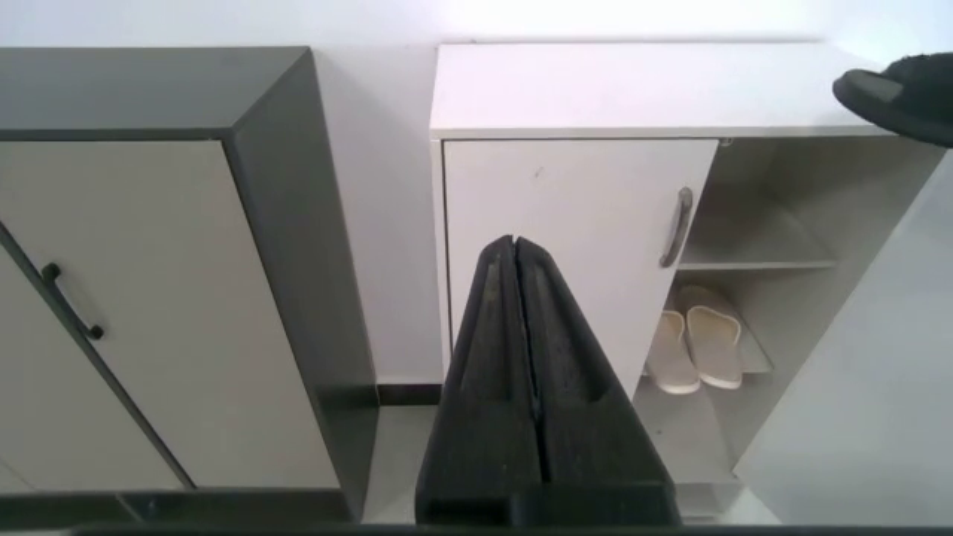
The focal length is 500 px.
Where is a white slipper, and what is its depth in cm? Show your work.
Position in the image: (712, 325)
Edges: (689, 342), (740, 331)
Span in the image = √((740 − 689)² + (342 − 331)²) = 52 px
Real span ≈ 8.5 cm
Distance = focal length × real span ÷ span in the image = 500 × 8.5 ÷ 52 = 81.7 cm
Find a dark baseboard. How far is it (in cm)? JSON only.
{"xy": [395, 393], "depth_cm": 108.6}
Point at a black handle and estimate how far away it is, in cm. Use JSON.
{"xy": [51, 273], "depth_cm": 51.2}
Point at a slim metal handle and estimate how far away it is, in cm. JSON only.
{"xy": [687, 198], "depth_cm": 45.8}
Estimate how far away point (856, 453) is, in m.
0.628
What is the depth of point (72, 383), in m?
0.641
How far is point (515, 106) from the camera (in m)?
0.448
